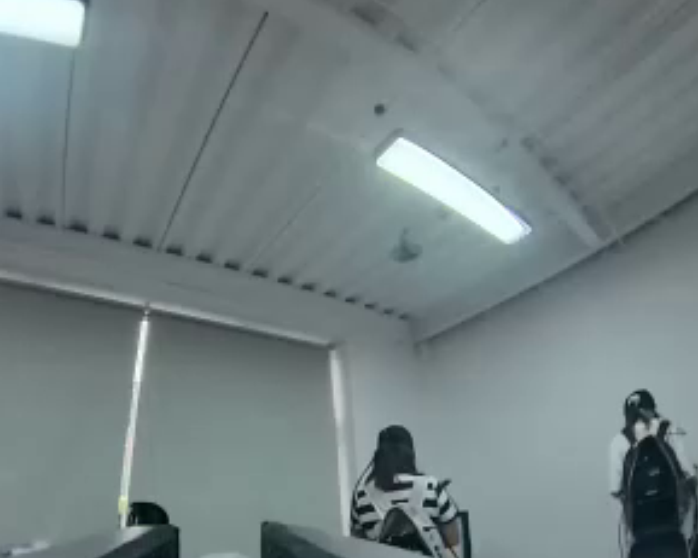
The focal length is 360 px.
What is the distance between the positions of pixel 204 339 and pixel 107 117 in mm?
2281

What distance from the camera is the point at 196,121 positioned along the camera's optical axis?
7.479 ft

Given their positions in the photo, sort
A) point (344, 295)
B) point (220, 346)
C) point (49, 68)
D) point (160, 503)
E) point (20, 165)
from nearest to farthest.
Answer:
point (49, 68) → point (20, 165) → point (160, 503) → point (220, 346) → point (344, 295)

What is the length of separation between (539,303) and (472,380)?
3.925 ft

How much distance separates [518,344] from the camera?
4.285m

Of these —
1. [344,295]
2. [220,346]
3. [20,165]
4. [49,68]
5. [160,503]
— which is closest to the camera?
[49,68]

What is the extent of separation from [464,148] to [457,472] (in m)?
3.597

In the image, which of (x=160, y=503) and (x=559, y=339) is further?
(x=559, y=339)

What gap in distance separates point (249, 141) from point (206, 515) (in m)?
3.169

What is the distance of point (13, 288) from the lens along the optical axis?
2465 mm

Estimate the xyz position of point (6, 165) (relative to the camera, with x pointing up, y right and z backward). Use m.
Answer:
(1.033, -2.490, -2.027)

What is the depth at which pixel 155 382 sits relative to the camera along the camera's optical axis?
2.976 metres

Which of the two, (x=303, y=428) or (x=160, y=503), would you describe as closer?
(x=160, y=503)

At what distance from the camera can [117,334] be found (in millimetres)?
2956

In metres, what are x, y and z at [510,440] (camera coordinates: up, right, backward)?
(-1.695, 1.894, -3.991)

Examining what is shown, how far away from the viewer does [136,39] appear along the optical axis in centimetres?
173.5

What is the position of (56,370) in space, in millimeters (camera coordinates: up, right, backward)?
(-732, -2472, -2429)

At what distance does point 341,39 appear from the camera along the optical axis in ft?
6.163

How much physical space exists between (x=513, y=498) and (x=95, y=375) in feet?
14.855

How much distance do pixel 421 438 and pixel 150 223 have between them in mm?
4037

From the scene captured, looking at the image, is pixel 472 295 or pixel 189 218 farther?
pixel 472 295

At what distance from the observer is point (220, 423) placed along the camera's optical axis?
10.572ft

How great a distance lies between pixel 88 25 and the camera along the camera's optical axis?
61.80 inches
